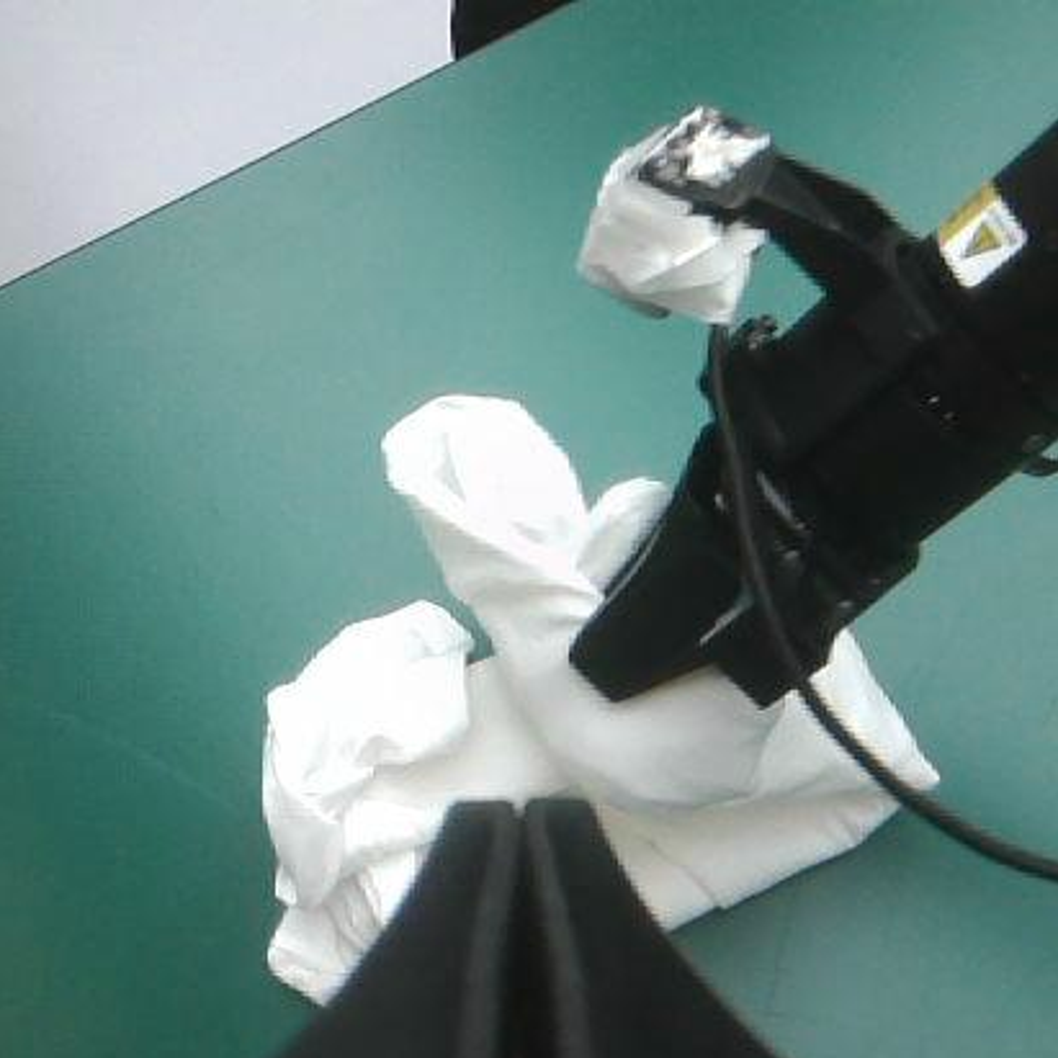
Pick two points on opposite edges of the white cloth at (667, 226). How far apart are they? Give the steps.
Real size ≈ 3.8 cm
Edges: (598, 197), (750, 261)
Apparent size = sqrt((750 - 598)^2 + (261 - 197)^2) = 165 px
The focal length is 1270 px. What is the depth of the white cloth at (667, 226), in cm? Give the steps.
Depth = focal length * real size / apparent size = 1270 * 3.8 / 165 = 29.2 cm
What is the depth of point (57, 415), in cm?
58.5
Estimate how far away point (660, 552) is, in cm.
33.9
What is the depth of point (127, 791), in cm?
49.6
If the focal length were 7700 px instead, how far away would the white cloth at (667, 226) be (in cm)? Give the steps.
Depth = focal length * real size / apparent size = 7700 * 3.8 / 165 = 177.3 cm
